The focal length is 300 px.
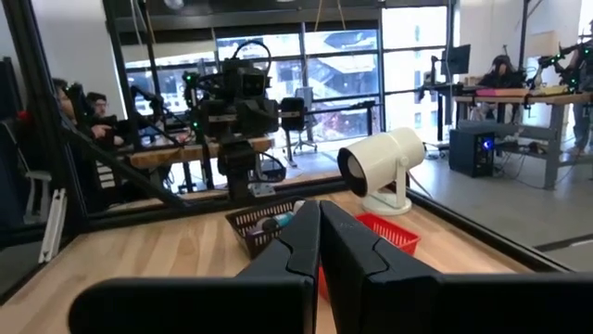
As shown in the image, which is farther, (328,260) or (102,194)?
(102,194)

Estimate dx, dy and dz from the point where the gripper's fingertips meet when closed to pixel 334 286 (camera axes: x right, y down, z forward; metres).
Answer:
(0.000, 0.015, -0.027)

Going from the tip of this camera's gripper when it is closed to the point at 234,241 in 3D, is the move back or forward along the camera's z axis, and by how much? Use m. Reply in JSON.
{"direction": "forward", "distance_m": 0.454}

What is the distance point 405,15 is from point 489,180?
8.952 ft

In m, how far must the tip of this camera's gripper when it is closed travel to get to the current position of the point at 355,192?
0.535

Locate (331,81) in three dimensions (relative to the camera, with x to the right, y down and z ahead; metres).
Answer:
(0.526, -1.196, 4.345)

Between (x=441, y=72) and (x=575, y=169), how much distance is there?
1692mm

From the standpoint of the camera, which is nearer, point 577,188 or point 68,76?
point 577,188

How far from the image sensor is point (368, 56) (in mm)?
4376

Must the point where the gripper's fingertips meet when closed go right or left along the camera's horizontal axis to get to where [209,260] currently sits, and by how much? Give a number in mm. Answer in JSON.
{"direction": "left", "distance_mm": 153}

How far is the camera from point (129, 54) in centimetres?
344.9

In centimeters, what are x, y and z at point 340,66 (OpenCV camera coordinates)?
(65.8, -140.6, 432.9)

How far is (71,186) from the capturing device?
633mm

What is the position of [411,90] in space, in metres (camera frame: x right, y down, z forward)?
(1.780, -1.121, 4.567)

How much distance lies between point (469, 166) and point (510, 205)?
0.749m

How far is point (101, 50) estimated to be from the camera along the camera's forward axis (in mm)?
3187

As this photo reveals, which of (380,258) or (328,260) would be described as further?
(328,260)

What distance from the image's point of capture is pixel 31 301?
17.20 inches

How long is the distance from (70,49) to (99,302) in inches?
159.95

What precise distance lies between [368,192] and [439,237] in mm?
147

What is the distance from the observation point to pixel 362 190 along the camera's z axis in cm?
60.7

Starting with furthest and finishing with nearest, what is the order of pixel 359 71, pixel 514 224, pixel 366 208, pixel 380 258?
pixel 359 71, pixel 514 224, pixel 366 208, pixel 380 258

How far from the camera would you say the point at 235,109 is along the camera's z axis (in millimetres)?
533

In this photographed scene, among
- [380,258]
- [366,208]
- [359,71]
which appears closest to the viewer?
[380,258]

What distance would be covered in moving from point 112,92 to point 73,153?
3.141 m

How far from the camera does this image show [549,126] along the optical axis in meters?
2.613

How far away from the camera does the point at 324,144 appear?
4415 millimetres
